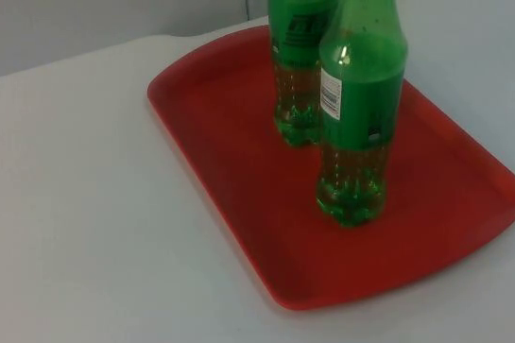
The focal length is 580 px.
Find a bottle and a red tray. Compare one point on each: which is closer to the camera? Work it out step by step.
Bottle: pixel (363, 46), depth ≈ 39.3 cm
Red tray: pixel (453, 198), depth ≈ 53.3 cm
Depths: 39.3 < 53.3
Answer: bottle
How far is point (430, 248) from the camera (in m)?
0.494
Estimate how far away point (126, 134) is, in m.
0.608
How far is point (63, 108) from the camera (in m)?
0.640
